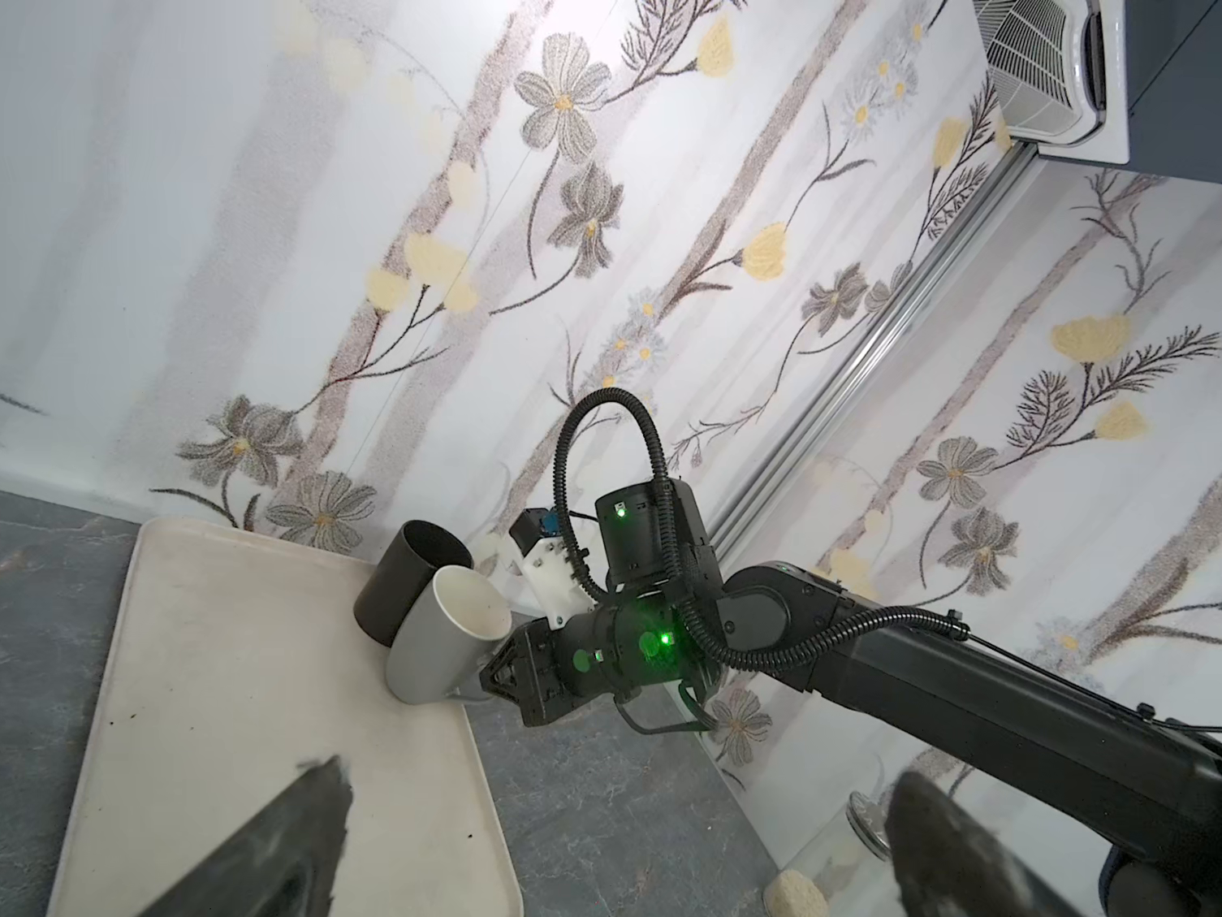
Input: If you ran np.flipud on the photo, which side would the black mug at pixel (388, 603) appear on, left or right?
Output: left
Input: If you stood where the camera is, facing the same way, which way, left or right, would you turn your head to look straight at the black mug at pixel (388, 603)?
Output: left
